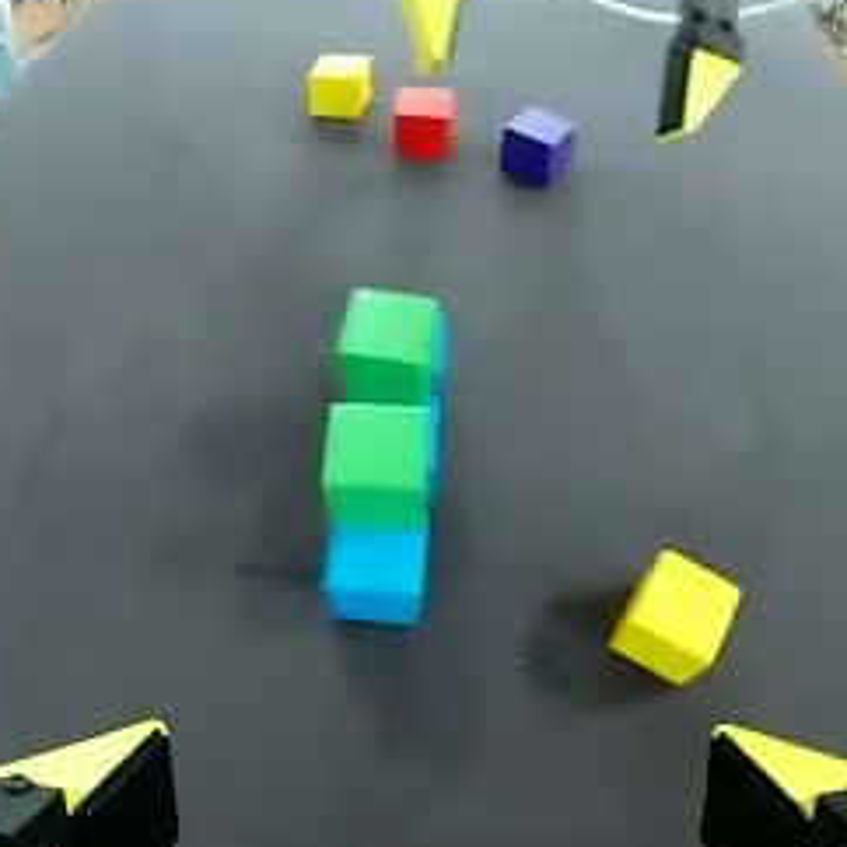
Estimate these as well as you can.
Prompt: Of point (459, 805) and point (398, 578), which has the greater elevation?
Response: point (398, 578)

